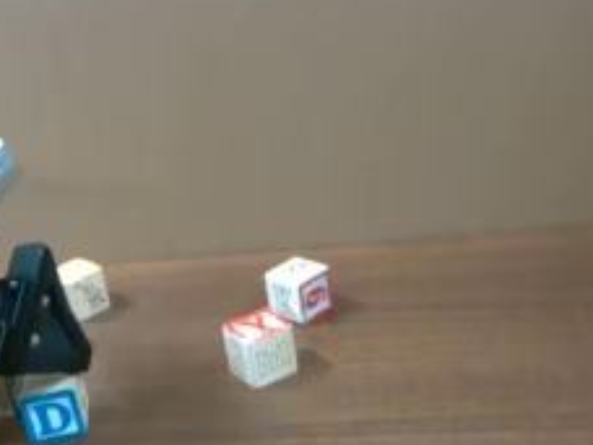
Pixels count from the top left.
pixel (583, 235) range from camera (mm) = 592
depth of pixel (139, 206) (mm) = 640
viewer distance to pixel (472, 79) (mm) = 582
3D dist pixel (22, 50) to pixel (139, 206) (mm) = 136
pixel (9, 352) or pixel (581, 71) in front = pixel (9, 352)
